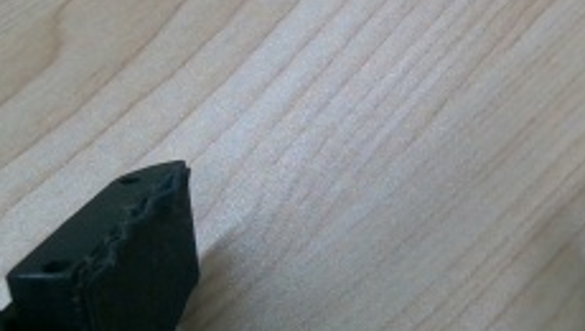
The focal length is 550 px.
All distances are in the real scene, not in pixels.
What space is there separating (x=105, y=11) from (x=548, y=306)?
0.393 ft

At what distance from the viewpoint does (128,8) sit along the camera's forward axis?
14.1 cm

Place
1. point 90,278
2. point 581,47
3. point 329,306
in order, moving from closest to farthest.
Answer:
1. point 90,278
2. point 329,306
3. point 581,47

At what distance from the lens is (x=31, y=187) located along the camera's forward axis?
119 millimetres

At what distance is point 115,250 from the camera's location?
71 millimetres

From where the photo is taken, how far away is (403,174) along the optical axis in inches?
4.41

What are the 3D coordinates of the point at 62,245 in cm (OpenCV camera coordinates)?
(-2.8, 1.0, 7.1)

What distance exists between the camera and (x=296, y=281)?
4.08 inches

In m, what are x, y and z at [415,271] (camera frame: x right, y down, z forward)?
(0.024, 0.020, 0.102)

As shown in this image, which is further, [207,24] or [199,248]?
[207,24]

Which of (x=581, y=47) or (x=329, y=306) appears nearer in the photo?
(x=329, y=306)

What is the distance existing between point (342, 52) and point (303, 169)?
3.1 centimetres

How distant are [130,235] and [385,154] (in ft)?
0.190

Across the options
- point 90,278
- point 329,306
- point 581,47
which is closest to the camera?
point 90,278

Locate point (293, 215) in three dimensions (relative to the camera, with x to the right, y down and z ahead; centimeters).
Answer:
(0.1, 1.0, 11.0)

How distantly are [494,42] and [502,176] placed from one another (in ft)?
0.116

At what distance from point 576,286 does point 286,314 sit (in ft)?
0.180

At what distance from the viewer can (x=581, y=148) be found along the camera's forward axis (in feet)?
0.363

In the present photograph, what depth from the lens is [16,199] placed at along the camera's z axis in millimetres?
118

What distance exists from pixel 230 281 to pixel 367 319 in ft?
0.088

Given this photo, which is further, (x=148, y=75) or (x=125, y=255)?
(x=148, y=75)

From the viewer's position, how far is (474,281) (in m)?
0.100

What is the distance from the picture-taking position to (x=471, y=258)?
0.102 m
